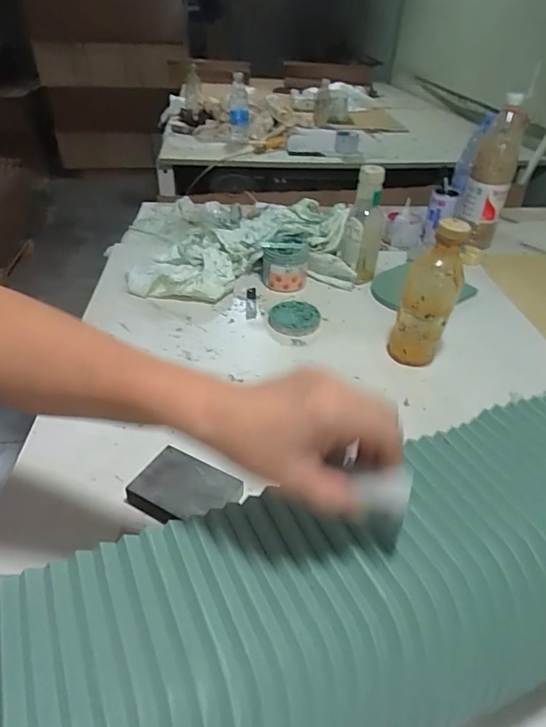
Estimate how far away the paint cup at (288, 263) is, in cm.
84.2
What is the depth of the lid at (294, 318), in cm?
75.6
